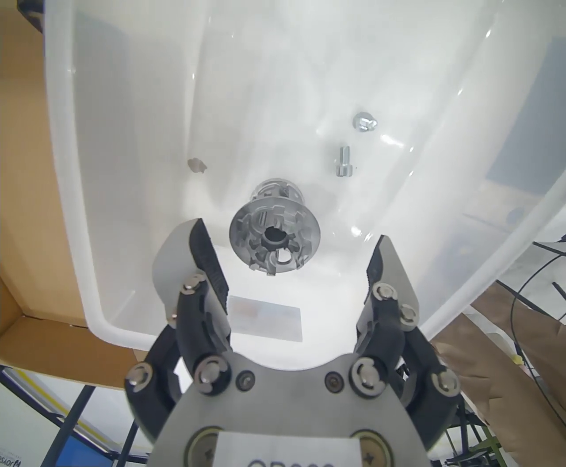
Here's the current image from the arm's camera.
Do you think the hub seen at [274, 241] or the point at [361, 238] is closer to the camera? Should be the hub seen at [274, 241].
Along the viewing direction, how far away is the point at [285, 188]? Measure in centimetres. 16.5 centimetres or so.
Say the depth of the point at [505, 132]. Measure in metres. Its depth is about 0.150 metres.
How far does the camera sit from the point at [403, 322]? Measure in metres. It's about 0.080 metres away.
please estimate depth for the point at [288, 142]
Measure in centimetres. It's about 16.1 centimetres away.
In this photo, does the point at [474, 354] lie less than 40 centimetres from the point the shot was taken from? No
